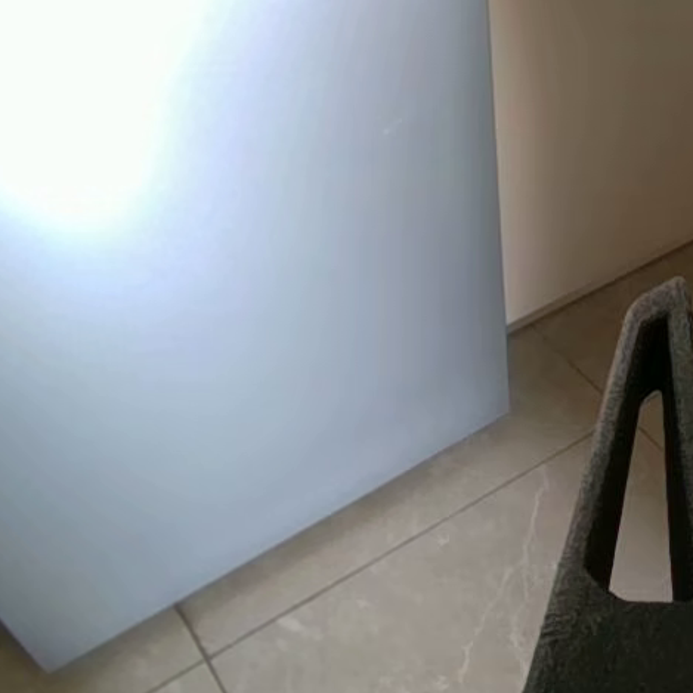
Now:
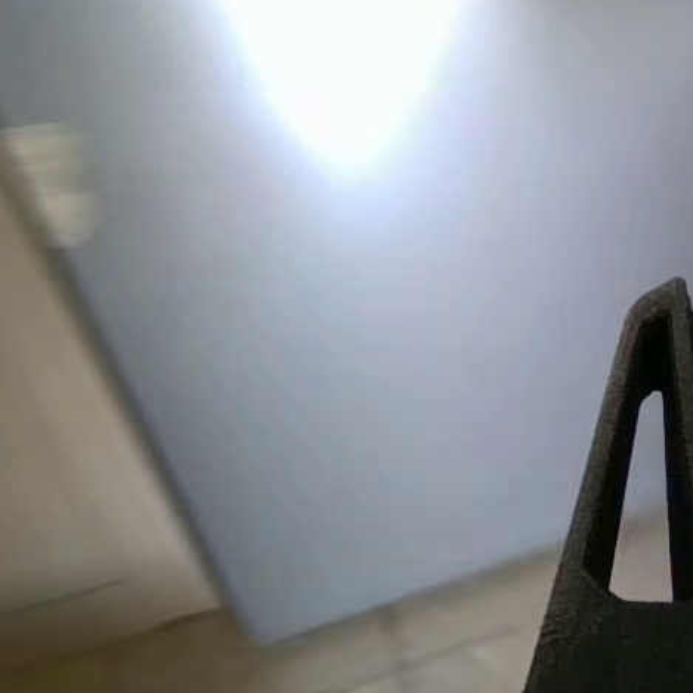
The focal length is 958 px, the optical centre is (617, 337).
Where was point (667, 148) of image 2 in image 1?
[358, 90]
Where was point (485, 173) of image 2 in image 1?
[177, 136]
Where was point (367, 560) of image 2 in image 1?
[147, 558]
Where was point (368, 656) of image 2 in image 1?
[171, 655]
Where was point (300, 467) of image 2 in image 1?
[49, 471]
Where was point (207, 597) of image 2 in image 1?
out of view
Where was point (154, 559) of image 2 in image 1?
out of view
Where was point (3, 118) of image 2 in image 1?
out of view
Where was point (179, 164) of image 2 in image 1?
out of view
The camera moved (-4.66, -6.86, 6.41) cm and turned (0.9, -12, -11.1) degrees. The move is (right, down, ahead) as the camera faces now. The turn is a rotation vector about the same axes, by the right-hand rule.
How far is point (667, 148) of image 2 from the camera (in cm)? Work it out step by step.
Same point in image 1: (358, 90)
Lens distortion: small
With the camera's turn undone = (358, 90) rotated by (-0.9, 12, 11.1) degrees = (613, 88)
Disparity in y = 88 - 148 = -60 px
Pixels from centre = 88 - 337 = -249 px
Depth = (focal length * move down - pixels from centre * move ahead) / disparity = (958 * (-6.86) - (-249) * 6.41) / (-60) = (-6571.88 - (-1596.09)) / (-60) = -4975.79 / (-60) = 82.9 cm
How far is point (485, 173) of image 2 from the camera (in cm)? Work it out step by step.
Same point in image 1: (177, 136)
Lens distortion: small
With the camera's turn undone = (177, 136) rotated by (-0.9, 12, 11.1) degrees = (443, 107)
Disparity in y = 107 - 173 = -66 px
Pixels from centre = 107 - 337 = -230 px
Depth = (focal length * move down - pixels from centre * move ahead) / disparity = (958 * (-6.86) - (-230) * 6.41) / (-66) = (-6571.88 - (-1474.3)) / (-66) = -5097.58 / (-66) = 77.2 cm
